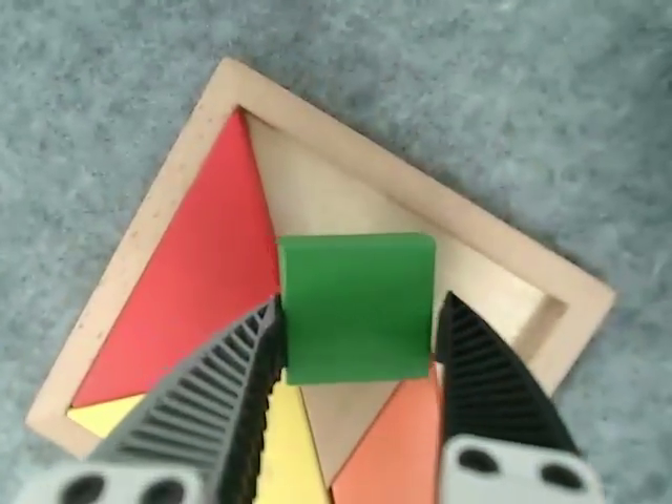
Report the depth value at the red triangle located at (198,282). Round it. approximately 13 centimeters
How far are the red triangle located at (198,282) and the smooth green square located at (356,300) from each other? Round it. approximately 5 centimeters
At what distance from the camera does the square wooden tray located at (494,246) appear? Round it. approximately 13 centimeters
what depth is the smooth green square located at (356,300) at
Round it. approximately 12 centimeters
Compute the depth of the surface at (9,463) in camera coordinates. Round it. approximately 15 centimeters
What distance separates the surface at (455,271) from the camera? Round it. approximately 13 centimeters
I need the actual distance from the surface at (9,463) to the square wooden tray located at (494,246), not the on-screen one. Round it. approximately 16 centimeters
